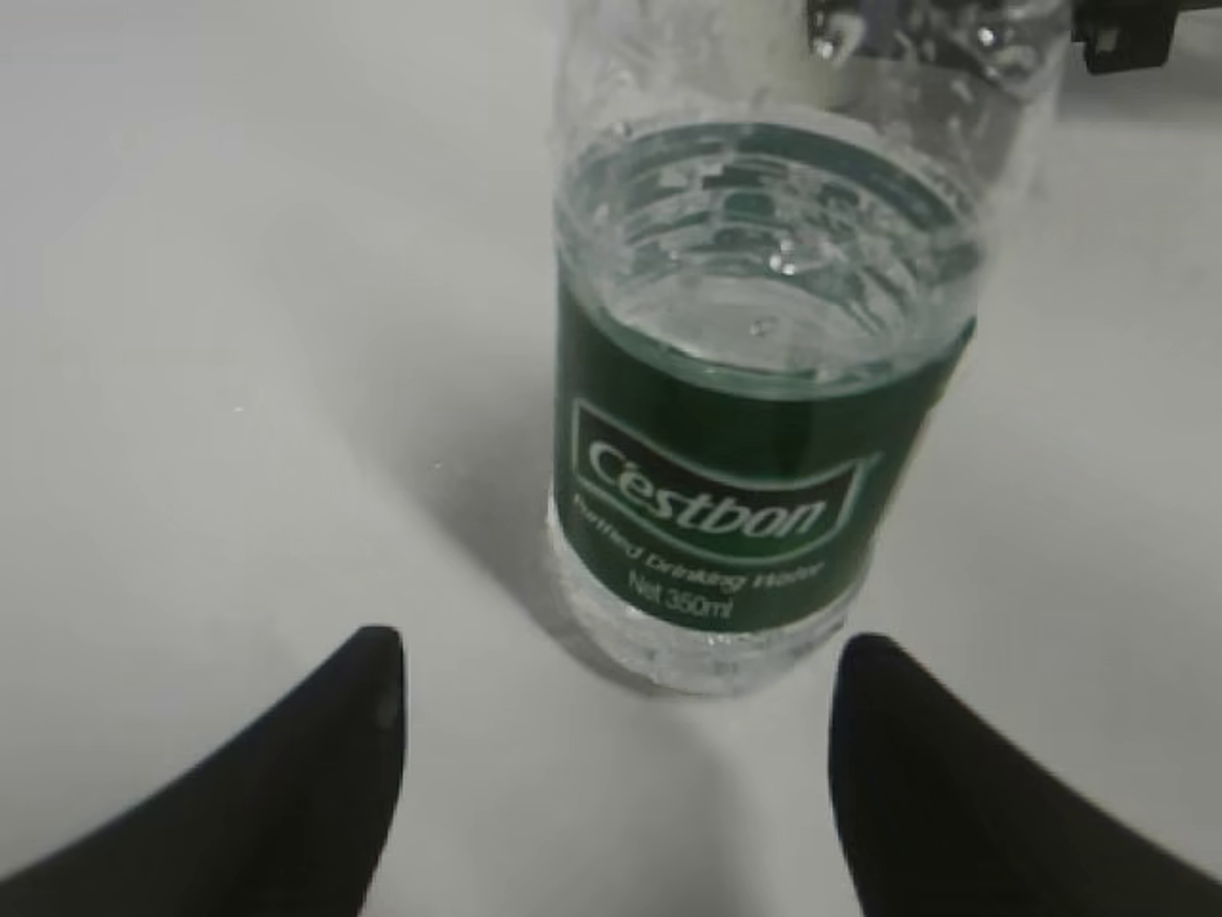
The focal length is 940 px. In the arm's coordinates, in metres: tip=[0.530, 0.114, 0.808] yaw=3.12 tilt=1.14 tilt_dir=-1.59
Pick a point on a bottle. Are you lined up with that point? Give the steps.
Bottle: at (736, 438)
Going straight down, the gripper lands at: (624, 819)
Error right in the image ≈ 0.013 m
Error up in the image ≈ 0.017 m
Image right, in the arm's axes = (cos(yaw), sin(yaw)) = (cos(3.12), sin(3.12)) = (-1.000, 0.022)
Image up, in the arm's axes = (-sin(yaw), cos(yaw)) = (-0.022, -1.000)
Move = error right × image right + error up × image up = 0.013 × (-1.000, 0.022) + 0.017 × (-0.022, -1.000) = (-0.013, -0.017) m
Goal = tip + move = (0.530, 0.114) + (-0.013, -0.017) = (0.517, 0.097) m
Length of the move = √((-0.013)² + (-0.017)²) = 0.021 m
Lined up (within 0.02 m)? 0.021 ≥ 0.02, so no
